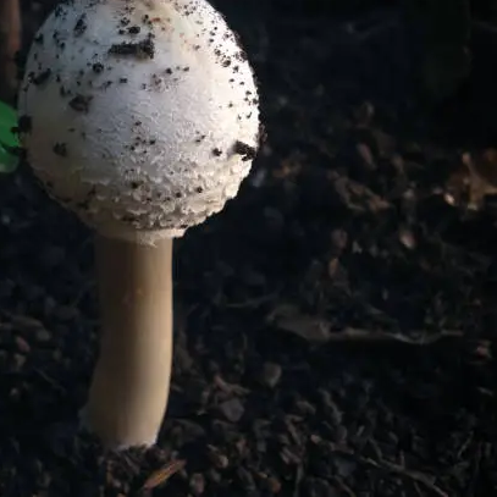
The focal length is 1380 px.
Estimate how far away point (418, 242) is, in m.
0.437
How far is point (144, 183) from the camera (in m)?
0.305
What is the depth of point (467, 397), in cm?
39.0
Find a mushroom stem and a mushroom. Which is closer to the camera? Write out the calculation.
Mushroom stem: pixel (132, 342), depth ~ 35.6 cm
Mushroom: pixel (136, 161), depth ~ 30.2 cm
Compare the depths: 30.2 < 35.6
Closer to the camera: mushroom
